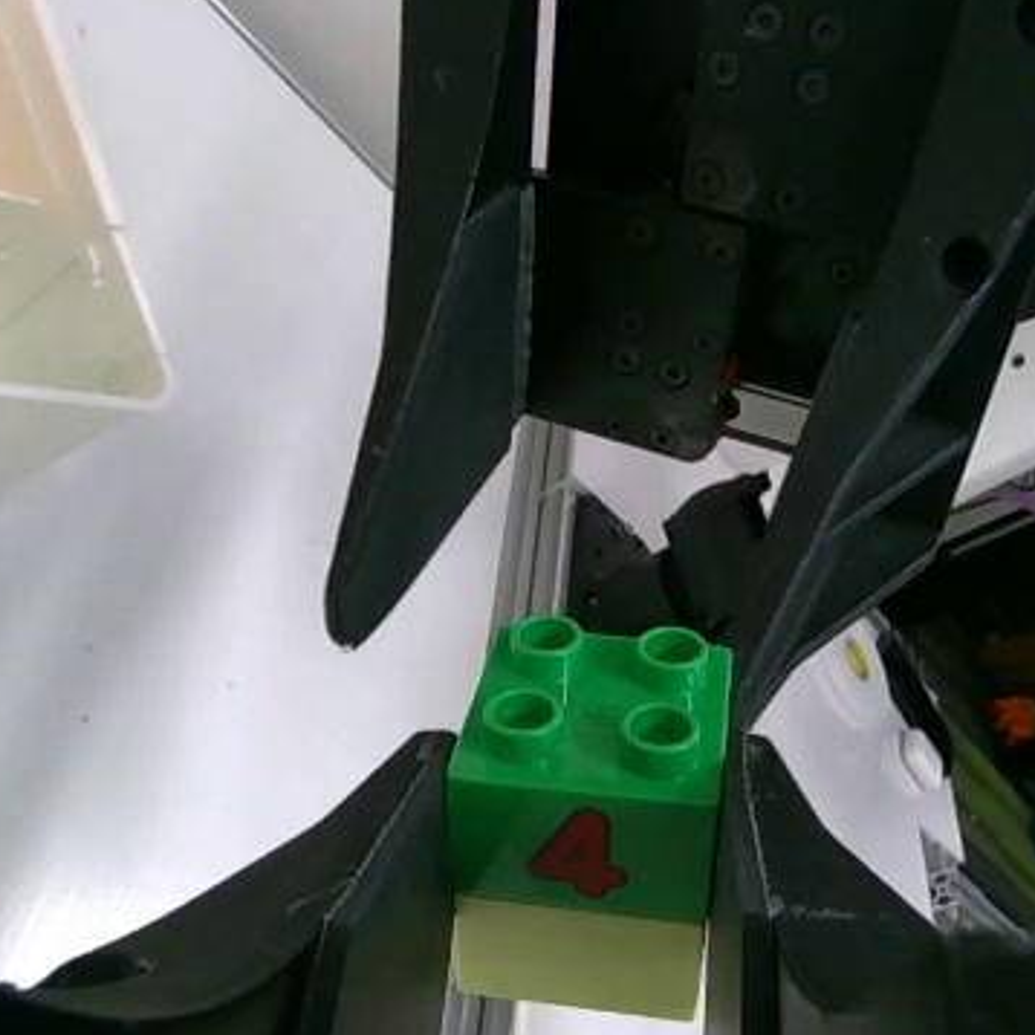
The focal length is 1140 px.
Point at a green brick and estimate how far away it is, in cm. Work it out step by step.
Location: (585, 773)
Endpoints: (457, 751), (721, 780)
Span in pixels = sqrt((721 - 457)**2 + (780 - 751)**2) = 266 px
Real span ~ 3.0 cm
Distance = focal length * real span / span in pixels = 1140 * 3.0 / 266 = 12.9 cm
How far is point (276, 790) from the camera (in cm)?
46.3
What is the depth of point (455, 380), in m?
0.190
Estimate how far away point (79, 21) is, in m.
0.548
